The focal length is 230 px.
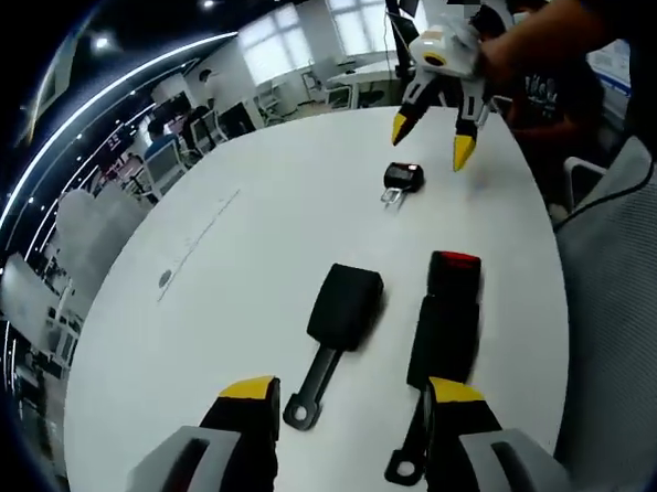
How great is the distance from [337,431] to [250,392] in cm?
11.9

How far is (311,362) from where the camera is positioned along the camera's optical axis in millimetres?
191

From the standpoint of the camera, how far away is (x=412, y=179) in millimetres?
292

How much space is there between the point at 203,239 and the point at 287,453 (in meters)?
0.359

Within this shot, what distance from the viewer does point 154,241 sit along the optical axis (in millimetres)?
469

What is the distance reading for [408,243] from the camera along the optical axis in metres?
0.249

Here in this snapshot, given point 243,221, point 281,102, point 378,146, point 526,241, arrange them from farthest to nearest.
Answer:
1. point 281,102
2. point 378,146
3. point 243,221
4. point 526,241

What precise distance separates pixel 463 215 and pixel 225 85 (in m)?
4.430

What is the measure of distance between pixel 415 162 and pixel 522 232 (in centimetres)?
20.6

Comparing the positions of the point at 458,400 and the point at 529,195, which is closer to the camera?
the point at 458,400

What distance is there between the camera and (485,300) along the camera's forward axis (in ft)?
0.586

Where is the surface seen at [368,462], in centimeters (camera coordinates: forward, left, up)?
(11.9, -2.7, -16.6)

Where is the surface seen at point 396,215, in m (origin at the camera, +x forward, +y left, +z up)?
(0.282, -0.085, 0.039)

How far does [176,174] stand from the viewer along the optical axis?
1.735m

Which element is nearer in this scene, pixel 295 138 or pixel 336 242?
pixel 336 242

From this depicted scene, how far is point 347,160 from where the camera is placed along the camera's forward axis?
0.409 m

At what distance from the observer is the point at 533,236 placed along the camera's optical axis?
0.201 meters

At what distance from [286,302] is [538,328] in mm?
261

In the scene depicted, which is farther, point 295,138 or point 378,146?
point 295,138

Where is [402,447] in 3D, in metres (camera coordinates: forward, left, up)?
(0.117, -0.052, -0.148)

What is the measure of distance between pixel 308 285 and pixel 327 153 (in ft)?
1.007

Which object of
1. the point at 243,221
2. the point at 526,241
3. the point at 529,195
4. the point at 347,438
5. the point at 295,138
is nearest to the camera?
the point at 347,438

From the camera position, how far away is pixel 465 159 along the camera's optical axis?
0.765 ft
